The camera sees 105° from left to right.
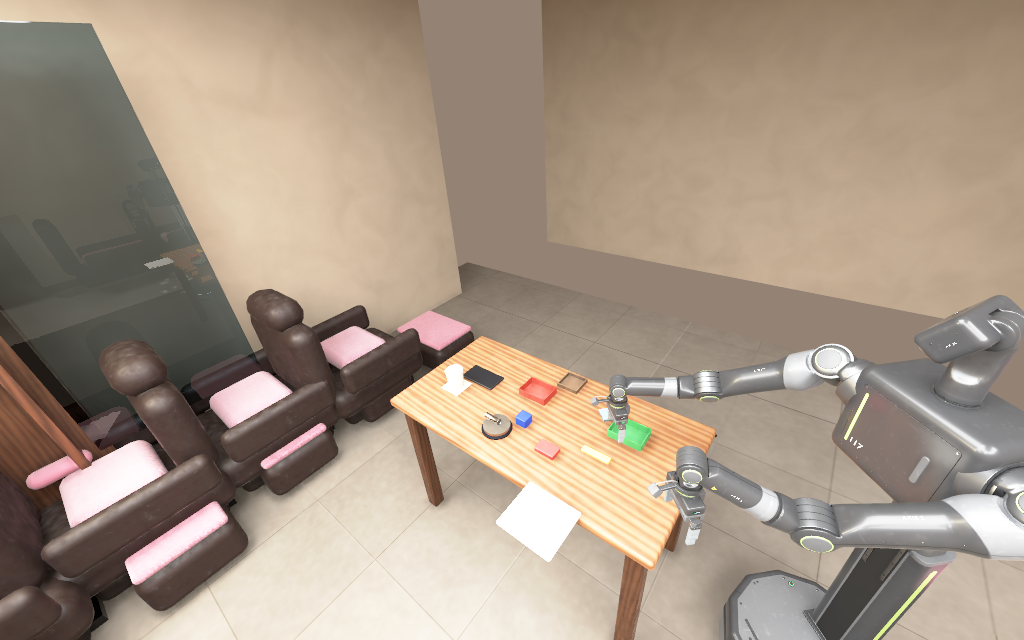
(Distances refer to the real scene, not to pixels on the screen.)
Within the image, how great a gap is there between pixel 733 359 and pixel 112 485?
4062mm

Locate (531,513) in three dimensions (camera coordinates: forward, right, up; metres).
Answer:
(1.369, 0.067, -0.664)

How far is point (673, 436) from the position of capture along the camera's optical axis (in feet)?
5.351

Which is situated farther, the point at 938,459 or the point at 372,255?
the point at 372,255

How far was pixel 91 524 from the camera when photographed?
172.8cm

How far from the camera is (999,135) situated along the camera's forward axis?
2.957 m

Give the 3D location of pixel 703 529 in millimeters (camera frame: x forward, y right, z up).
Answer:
(2119, 1017, -1113)

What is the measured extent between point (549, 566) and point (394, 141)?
3.407 meters

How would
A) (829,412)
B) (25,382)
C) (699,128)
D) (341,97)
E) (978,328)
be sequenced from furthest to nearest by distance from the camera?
(699,128), (341,97), (829,412), (25,382), (978,328)

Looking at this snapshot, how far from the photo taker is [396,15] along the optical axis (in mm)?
3212

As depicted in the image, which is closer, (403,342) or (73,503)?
(73,503)

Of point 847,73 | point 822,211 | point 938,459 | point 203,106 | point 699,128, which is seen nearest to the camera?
point 938,459

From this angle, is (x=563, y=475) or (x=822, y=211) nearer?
(x=563, y=475)

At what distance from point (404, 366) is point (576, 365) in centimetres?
141.3

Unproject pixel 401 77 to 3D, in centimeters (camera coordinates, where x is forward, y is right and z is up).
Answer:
(339.0, -93.9, 206.1)

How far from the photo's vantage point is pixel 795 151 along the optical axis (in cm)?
373.2

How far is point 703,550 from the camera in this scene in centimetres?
202.8

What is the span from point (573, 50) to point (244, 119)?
3.603m

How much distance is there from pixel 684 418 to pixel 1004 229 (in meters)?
3.636

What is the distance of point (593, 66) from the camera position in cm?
450.9

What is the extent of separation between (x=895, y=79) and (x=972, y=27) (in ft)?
1.427

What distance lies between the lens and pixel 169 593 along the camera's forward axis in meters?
1.912

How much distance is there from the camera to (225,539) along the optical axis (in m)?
2.055
